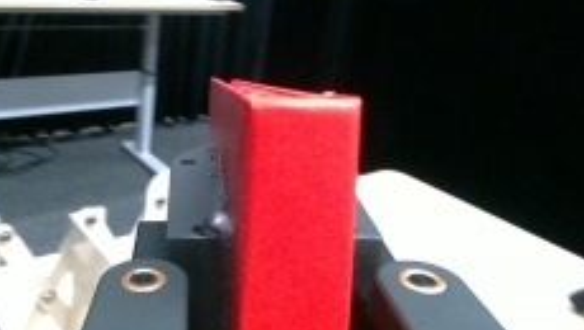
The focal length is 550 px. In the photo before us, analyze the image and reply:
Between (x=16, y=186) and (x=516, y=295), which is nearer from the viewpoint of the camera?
(x=516, y=295)

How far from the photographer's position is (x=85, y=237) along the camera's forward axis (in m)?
0.315

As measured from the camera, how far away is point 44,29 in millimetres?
2044

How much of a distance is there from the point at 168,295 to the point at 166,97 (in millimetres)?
2732

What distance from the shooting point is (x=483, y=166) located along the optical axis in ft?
5.669

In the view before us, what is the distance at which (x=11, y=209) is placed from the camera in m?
1.768

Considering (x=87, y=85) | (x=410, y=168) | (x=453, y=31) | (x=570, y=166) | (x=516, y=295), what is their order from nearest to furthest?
(x=516, y=295) → (x=570, y=166) → (x=453, y=31) → (x=410, y=168) → (x=87, y=85)

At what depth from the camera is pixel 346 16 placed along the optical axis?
6.147 feet

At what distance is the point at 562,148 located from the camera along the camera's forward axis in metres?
1.566

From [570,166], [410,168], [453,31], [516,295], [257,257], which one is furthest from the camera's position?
[410,168]

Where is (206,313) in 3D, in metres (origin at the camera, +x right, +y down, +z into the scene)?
(-0.012, 0.021, 0.079)

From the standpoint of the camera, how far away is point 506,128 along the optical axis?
5.479ft

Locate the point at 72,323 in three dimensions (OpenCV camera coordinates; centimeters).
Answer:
(-14.6, 10.6, 34.9)

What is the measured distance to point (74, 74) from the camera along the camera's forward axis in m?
2.122

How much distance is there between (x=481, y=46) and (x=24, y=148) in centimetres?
178.3

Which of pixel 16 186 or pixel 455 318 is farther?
pixel 16 186

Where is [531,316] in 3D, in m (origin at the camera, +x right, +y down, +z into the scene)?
(0.241, 0.154, 0.612)

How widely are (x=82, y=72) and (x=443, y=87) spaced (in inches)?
56.60

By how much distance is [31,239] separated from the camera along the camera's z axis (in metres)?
1.635

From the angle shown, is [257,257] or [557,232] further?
[557,232]

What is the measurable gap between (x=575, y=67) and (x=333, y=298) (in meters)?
1.648

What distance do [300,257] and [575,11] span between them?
167.2cm

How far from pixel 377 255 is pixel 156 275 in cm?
3.2
